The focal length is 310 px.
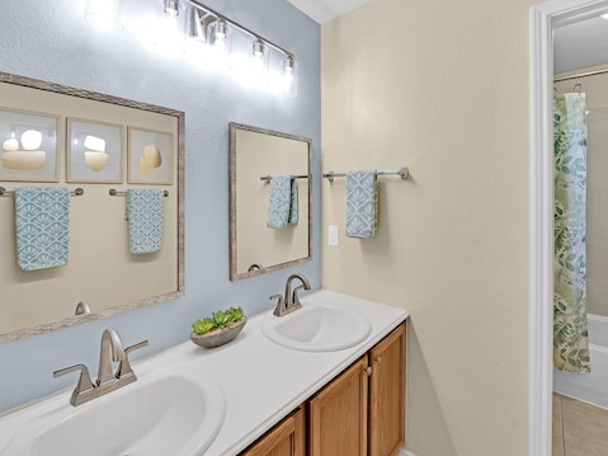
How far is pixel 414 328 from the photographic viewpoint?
162cm

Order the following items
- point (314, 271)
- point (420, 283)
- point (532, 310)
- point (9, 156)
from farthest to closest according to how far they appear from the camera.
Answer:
point (314, 271), point (420, 283), point (532, 310), point (9, 156)

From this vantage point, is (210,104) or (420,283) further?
(420,283)

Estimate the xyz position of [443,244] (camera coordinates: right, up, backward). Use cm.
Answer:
(67, -8, -150)

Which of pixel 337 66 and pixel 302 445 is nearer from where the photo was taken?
pixel 302 445

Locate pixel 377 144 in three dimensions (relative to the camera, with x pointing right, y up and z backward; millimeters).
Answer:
(402, 460, -1679)

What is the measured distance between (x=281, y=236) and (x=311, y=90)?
897 mm

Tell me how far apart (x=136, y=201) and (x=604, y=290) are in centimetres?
329

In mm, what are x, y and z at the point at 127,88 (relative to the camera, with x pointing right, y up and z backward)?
(-615, 488, -1063)

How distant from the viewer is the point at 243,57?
56.2 inches

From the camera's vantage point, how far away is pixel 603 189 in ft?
7.94

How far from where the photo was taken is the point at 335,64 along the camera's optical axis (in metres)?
1.82

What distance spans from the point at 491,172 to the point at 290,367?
3.81 feet

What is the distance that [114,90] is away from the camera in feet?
3.39

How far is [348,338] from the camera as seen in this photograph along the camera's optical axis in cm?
138

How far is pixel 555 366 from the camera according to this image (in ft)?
7.13

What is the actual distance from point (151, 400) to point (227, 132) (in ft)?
3.46

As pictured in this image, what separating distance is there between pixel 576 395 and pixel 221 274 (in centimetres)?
254

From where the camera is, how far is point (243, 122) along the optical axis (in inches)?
57.1

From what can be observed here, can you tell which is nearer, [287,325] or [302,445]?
[302,445]

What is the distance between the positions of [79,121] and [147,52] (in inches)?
14.3

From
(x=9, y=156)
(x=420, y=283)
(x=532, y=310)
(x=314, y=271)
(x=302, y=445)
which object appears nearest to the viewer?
(x=9, y=156)

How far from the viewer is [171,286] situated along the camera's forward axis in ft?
3.98
